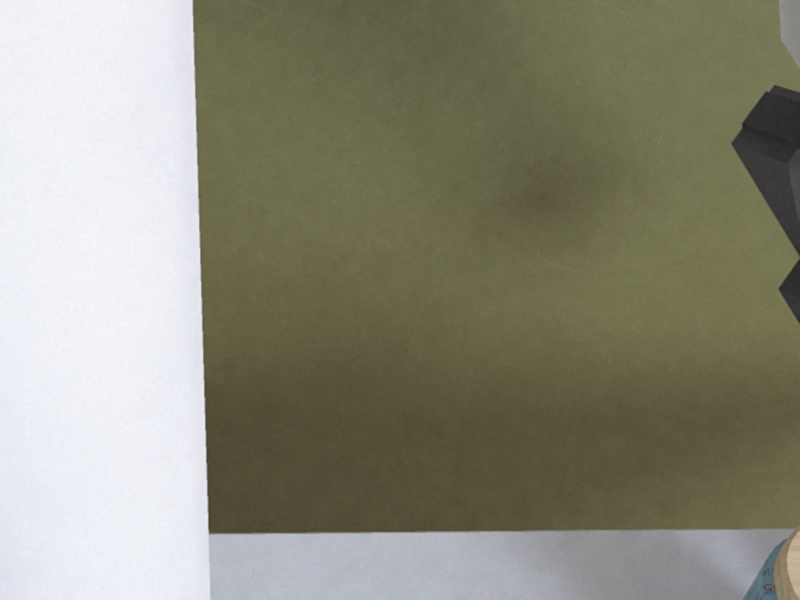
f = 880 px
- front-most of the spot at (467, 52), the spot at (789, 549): the spot at (789, 549)
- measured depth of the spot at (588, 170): 70 cm
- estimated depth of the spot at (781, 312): 81 cm
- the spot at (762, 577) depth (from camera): 42 cm
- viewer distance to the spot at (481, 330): 83 cm
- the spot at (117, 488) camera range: 19 cm
